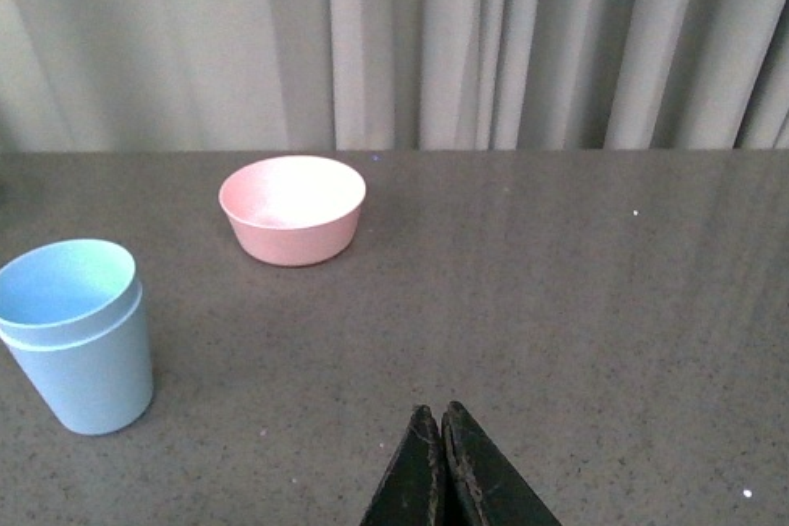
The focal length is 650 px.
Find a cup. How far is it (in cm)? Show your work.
Location: (63, 305)
Edge pixels: (41, 246), (125, 426)
Apparent size = √((125 − 41)² + (426 − 246)²) = 199 px
True size ≈ 11.5 cm
Depth = focal length × true size / apparent size = 650 × 11.5 / 199 = 37.6 cm
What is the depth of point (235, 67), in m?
0.648
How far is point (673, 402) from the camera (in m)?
0.406
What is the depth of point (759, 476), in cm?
36.0
